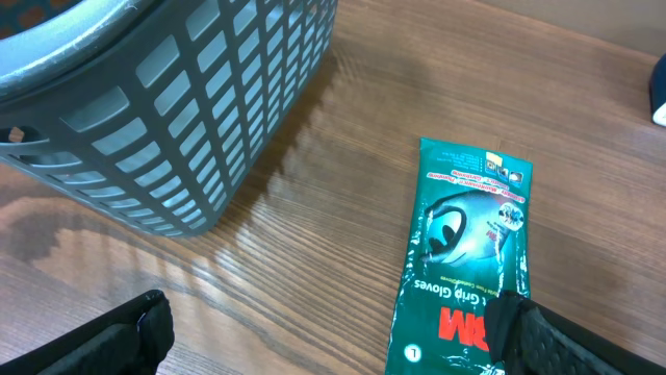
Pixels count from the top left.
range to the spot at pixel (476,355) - 312 mm
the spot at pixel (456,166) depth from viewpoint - 398 mm
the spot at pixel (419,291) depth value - 338 mm
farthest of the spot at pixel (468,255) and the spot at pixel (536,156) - the spot at pixel (536,156)
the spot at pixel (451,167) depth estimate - 397 mm
